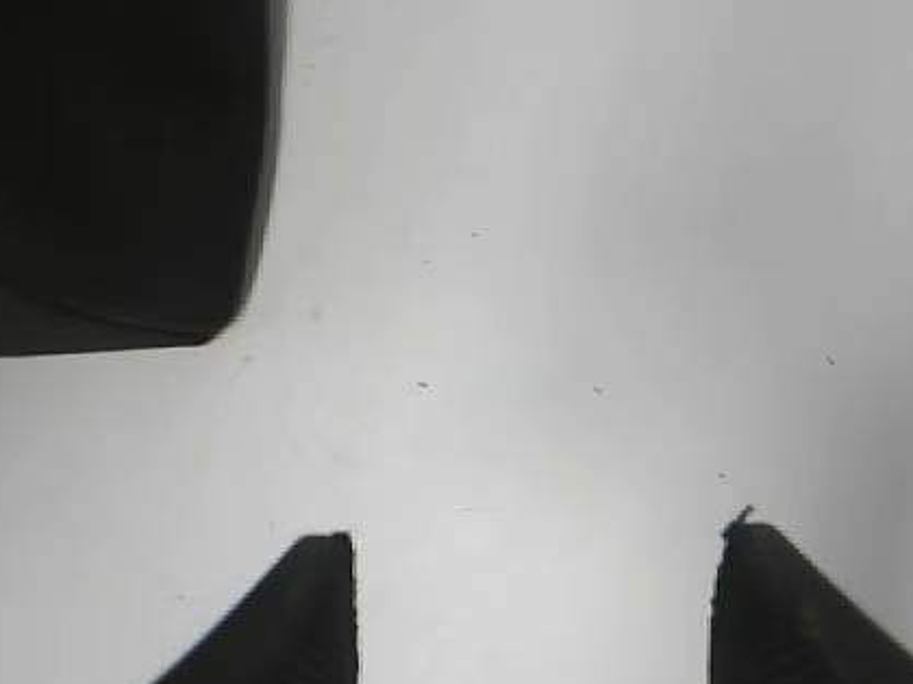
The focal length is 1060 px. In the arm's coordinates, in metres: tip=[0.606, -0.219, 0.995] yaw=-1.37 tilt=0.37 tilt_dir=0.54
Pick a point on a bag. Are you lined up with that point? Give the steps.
Bag: at (42, 131)
Spot straight below the gripper: (610, 426)
Offset right in the image ≈ -0.121 m
Offset up in the image ≈ 0.074 m
Image right, in the arm's axes = (cos(yaw), sin(yaw)) = (cos(-1.37), sin(-1.37)) = (0.199, -0.980)
Image up, in the arm's axes = (-sin(yaw), cos(yaw)) = (0.980, 0.199)
Move = offset right × image right + offset up × image up = -0.121 × (0.199, -0.980) + 0.074 × (0.980, 0.199) = (0.048, 0.133) m
Target = tip + move = (0.606, -0.219) + (0.048, 0.133) = (0.654, -0.086) m
Distance to move = √(0.048² + 0.133²) = 0.141 m
Lined up (within 0.02 m)? 0.141 ≥ 0.02, so no
